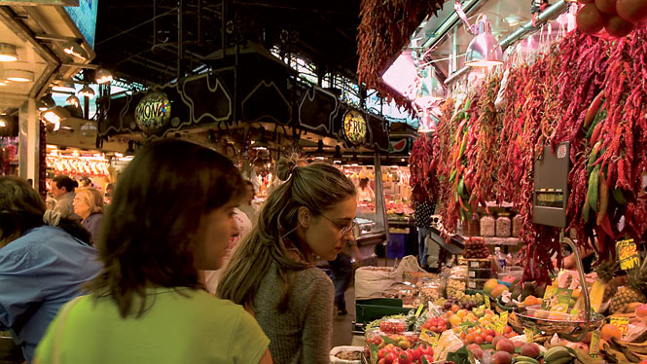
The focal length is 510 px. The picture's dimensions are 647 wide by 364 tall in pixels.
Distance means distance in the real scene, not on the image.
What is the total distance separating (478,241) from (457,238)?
3157 mm

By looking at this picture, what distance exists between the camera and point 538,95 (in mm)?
2932

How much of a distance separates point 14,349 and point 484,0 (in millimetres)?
3941

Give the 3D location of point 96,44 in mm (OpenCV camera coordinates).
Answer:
(-4895, -2973, 11094)

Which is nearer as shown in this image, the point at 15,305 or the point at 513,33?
the point at 15,305

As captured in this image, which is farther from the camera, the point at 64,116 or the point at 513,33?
the point at 64,116

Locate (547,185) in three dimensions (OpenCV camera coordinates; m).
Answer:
(1.13, 0.02, 2.60)

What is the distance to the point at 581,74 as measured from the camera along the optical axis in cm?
238

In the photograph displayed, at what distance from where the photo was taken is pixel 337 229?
6.01 feet

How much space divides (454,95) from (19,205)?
393 cm

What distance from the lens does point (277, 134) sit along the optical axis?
970 cm

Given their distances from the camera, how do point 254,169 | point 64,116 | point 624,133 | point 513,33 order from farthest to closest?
point 254,169
point 64,116
point 513,33
point 624,133

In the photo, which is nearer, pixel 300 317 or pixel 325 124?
pixel 300 317

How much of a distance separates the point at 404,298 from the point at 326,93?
5.88 metres

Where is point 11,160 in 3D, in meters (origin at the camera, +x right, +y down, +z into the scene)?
(-4.72, -0.33, 7.77)

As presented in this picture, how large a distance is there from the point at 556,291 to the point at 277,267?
6.65ft

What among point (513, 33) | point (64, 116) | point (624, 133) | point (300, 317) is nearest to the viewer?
point (300, 317)

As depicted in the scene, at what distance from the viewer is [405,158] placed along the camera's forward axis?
16422mm

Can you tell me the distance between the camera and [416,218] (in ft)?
33.2

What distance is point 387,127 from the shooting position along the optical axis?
41.7 feet

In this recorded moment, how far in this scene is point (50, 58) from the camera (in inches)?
187

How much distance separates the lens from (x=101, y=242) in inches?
40.1

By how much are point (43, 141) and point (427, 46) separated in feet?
16.6
